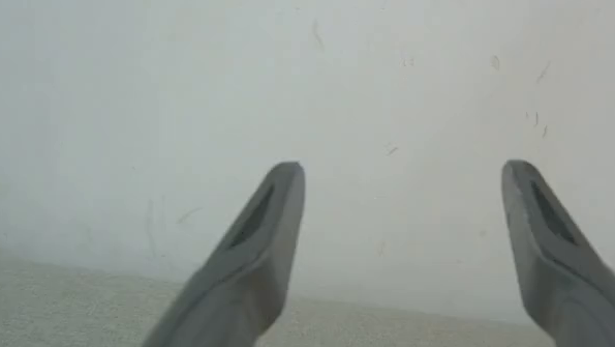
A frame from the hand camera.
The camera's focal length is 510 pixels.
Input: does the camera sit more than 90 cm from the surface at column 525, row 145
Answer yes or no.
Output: no
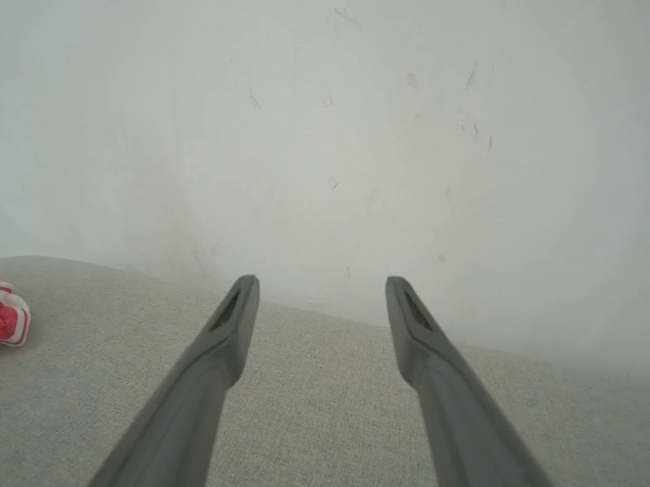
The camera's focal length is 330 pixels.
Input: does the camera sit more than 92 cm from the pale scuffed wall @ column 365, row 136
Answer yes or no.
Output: no
